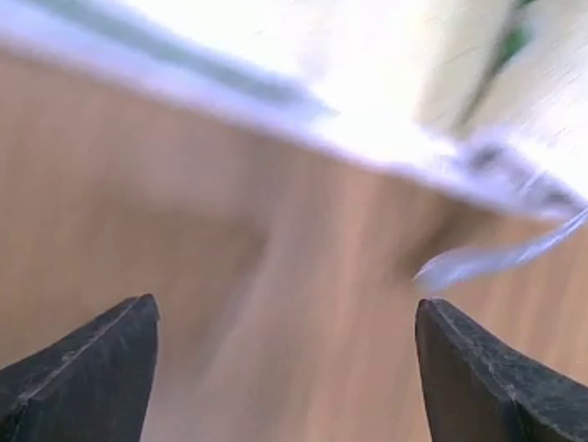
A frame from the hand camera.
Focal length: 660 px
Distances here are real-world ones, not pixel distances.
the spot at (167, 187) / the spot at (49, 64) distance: 4.0 cm
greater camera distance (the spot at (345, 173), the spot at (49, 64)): the spot at (345, 173)
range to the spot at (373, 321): 20.9 cm
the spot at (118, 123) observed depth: 16.3 cm
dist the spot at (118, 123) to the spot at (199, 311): 5.4 cm
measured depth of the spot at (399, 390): 21.8 cm
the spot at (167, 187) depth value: 17.1 cm
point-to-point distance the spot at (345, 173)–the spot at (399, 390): 7.7 cm
